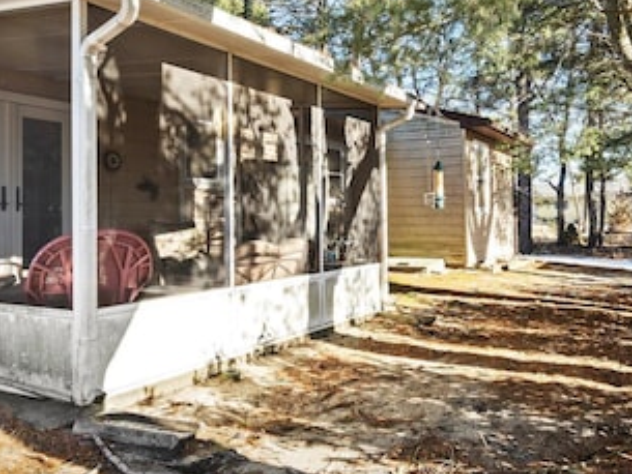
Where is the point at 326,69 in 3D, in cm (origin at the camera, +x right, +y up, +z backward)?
(11, 165, -620)

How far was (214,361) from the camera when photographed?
17.1ft

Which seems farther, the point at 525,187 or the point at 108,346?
the point at 525,187

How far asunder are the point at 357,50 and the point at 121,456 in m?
3.97

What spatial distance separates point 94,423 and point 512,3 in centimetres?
452

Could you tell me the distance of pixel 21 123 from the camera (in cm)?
475

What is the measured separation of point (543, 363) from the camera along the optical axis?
18.7ft

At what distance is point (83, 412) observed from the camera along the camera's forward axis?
13.3 feet

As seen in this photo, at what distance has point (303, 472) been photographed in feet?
11.0

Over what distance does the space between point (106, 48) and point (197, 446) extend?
2577mm

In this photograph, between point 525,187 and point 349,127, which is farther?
point 525,187

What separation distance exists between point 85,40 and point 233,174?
1808 millimetres

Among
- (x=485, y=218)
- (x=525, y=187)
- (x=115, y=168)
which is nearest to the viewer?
(x=115, y=168)

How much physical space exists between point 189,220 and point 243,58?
59.6 inches

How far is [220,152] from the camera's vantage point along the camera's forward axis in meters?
5.46

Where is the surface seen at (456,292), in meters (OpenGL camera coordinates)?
(2.22, -0.86, -10.07)

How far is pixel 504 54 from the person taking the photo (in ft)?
23.6

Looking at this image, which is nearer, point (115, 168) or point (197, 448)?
point (197, 448)

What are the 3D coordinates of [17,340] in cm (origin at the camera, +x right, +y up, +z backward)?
(-194, -66, -436)

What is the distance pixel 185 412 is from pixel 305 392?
3.10ft

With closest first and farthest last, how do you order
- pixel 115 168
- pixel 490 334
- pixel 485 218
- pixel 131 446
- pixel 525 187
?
pixel 131 446 < pixel 115 168 < pixel 490 334 < pixel 485 218 < pixel 525 187

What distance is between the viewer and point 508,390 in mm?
4849

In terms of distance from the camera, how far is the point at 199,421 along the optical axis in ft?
13.6
